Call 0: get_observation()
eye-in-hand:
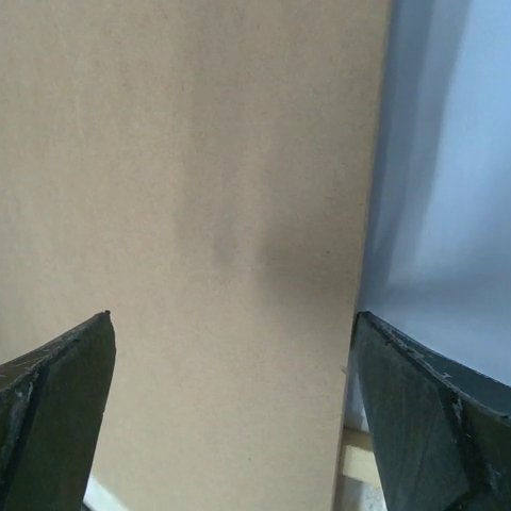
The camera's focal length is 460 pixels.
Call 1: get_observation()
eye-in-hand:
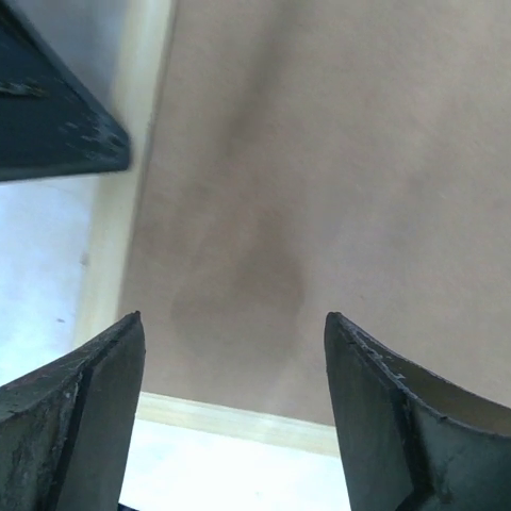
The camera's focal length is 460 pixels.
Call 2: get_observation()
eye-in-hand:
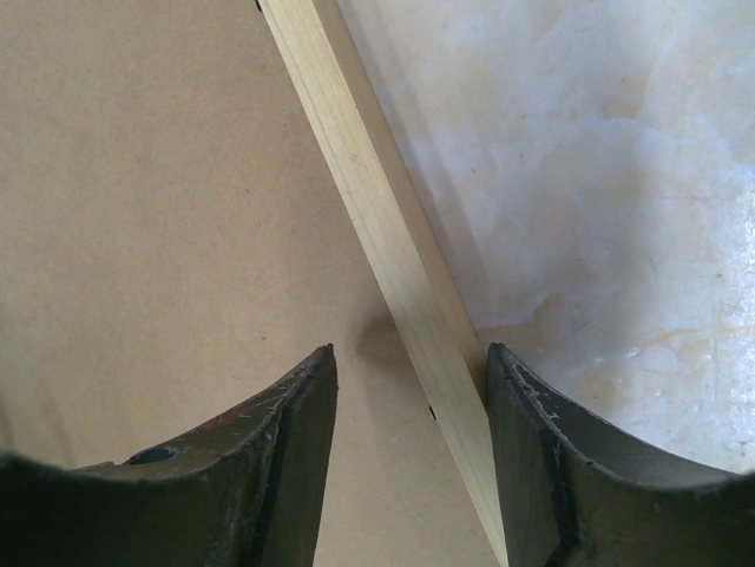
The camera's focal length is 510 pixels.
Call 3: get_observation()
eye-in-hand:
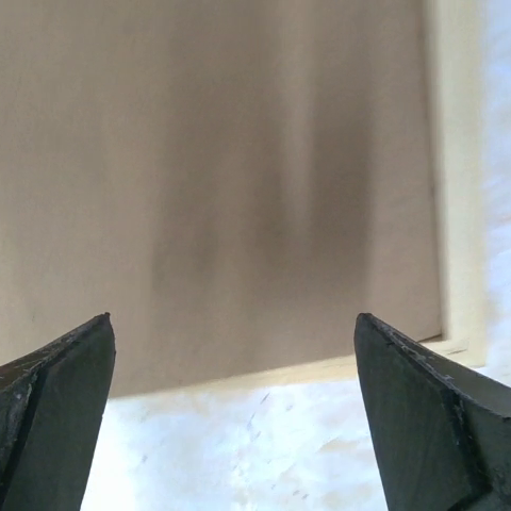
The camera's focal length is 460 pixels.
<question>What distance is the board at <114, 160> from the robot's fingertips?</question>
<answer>about 9.6 cm</answer>
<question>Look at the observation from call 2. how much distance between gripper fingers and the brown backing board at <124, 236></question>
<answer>about 13.2 cm</answer>
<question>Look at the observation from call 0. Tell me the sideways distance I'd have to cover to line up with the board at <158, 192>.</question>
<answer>3.6 cm left</answer>
